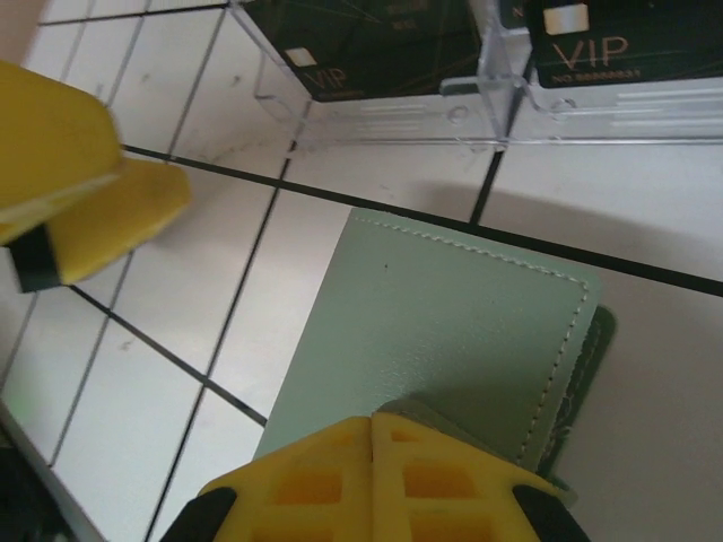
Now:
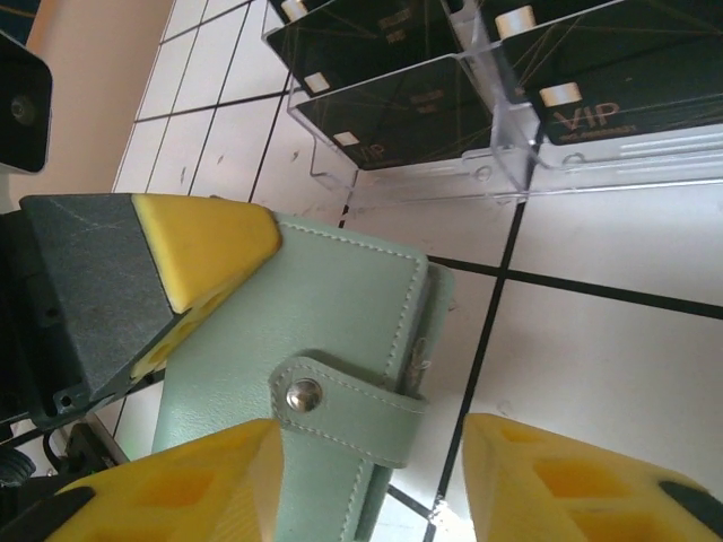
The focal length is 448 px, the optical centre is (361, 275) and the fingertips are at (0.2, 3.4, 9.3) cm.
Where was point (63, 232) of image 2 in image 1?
out of view
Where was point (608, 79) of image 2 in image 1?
[627, 3]
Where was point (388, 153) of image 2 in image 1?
[349, 80]
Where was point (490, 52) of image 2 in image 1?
out of view
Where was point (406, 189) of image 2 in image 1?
[366, 127]
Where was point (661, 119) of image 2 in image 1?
[670, 65]
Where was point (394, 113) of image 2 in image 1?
[364, 27]
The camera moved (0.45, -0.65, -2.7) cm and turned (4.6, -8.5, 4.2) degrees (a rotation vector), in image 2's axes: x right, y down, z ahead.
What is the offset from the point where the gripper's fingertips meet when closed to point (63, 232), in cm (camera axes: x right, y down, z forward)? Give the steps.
In image 1: out of view, so can't triangulate
Estimated depth ≈ 12.1 cm
Right of the camera = (x − centre x) × depth / focal length = (63 − 361) × 12.1 / 448 = -8.0 cm
Down from the camera = (y − centre y) × depth / focal length = (232 − 275) × 12.1 / 448 = -1.2 cm
From the fingertips = (right, down, depth) − fingertips = (-8.0, -1.2, 12.1) − (0.2, 3.4, 9.3) = (-8.2, -4.6, 2.8) cm
Between the fingers? no
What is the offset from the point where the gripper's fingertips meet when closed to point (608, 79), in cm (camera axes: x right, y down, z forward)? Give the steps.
In image 1: (627, 3)
Lens distortion: small
Corrected for the turn = (627, 3) rotated by (-4.6, 8.5, -4.2) degrees = (688, 4)
Disparity in x = 688 − 608 = 80 px
Pixels from centre = 688 − 361 = 327 px
Depth = (focal length × move right − pixels from centre × move ahead) / disparity = (448 × 0.45 − 327 × (-2.7)) / 80 = (201.6 − (-882.9)) / 80 = 1084.5 / 80 = 13.6 cm
Right of the camera ≈ 7.7 cm
Down from the camera ≈ -6.0 cm
From the fingertips = (right, down, depth) − fingertips = (7.7, -6.0, 13.6) − (0.2, 3.4, 9.3) = (7.5, -9.4, 4.3) cm
Between the fingers? no
